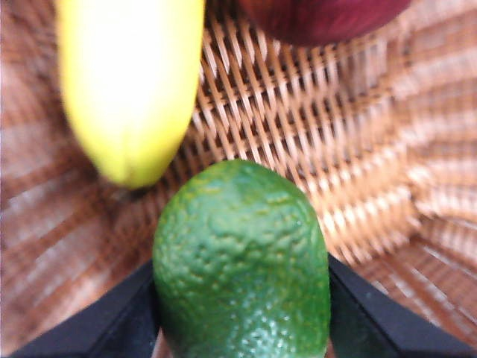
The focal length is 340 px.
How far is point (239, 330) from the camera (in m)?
0.080
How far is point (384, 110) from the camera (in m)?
0.144
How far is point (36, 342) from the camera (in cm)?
7.1
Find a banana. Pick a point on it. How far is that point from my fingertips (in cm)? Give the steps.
Where the fingertips would meet: at (246, 260), depth ≈ 12.3 cm
Banana: at (130, 82), depth ≈ 9.9 cm
Forward = object depth − fingertip depth = 9.9 − 12.3 = -2.4 cm
Right of the fingertips ≈ -3.4 cm
Down from the fingertips ≈ -5.8 cm
Distance = √(forward² + right² + down²) = √((-2.4)² + (-3.4)² + (-5.8)²) = 7.1 cm
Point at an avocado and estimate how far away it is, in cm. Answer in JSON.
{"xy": [243, 261], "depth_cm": 8.0}
